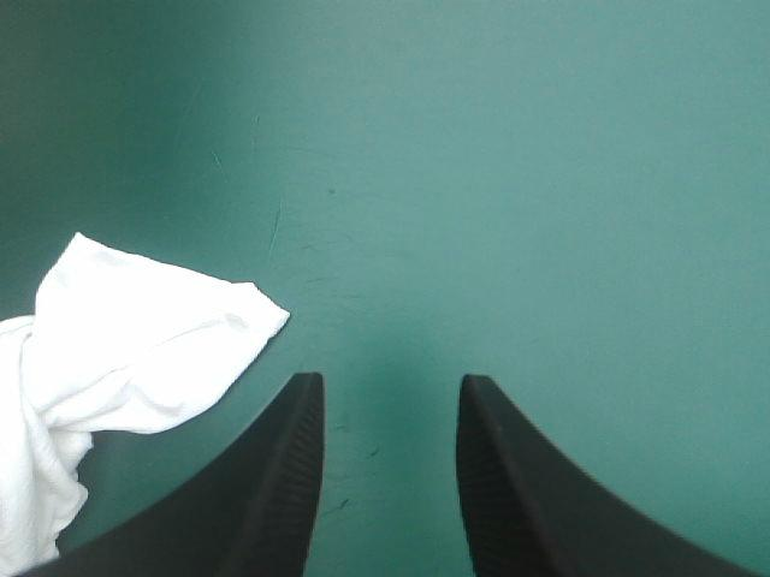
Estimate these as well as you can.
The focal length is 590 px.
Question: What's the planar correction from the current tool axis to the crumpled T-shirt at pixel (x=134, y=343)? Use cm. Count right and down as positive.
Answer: -14.7, 9.5

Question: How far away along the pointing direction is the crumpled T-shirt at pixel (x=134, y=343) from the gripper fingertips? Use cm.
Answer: 20.5

